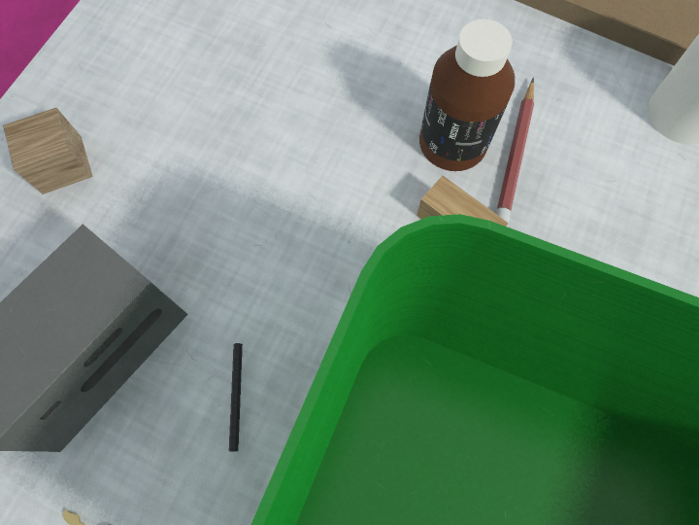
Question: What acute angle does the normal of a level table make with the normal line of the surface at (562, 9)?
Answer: 90 deg

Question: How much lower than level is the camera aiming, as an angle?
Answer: 70 deg

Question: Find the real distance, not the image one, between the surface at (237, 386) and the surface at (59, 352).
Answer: 105 mm

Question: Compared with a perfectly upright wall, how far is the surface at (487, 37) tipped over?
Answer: 90 deg

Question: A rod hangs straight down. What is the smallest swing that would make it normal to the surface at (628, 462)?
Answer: 0 deg

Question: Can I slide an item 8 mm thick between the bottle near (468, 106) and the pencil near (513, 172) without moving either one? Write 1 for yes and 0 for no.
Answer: 1

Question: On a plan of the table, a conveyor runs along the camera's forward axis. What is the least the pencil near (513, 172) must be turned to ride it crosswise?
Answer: 73 deg

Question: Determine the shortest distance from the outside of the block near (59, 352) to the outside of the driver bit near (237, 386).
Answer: 39 mm

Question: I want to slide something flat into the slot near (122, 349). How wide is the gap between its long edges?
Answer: 13 mm

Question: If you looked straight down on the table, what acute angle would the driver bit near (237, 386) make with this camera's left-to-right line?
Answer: 88 deg

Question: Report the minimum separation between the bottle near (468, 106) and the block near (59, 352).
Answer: 204 mm

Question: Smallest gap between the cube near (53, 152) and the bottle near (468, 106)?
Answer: 243 mm

